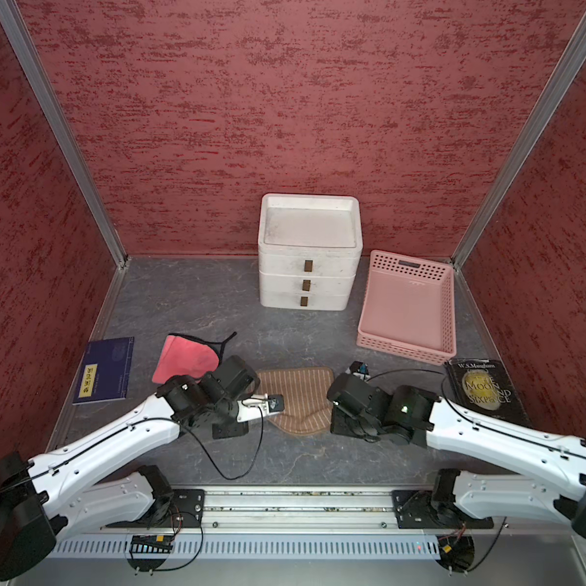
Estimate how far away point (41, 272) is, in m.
0.85
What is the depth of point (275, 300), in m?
1.08
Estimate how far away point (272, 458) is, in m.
0.82
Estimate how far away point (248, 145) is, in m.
0.95
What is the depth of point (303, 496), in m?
0.79
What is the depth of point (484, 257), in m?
1.14
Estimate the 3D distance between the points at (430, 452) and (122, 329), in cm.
88.7
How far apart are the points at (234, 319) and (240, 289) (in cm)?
11.8
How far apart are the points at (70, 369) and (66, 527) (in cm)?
60.3
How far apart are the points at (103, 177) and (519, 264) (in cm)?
120.7
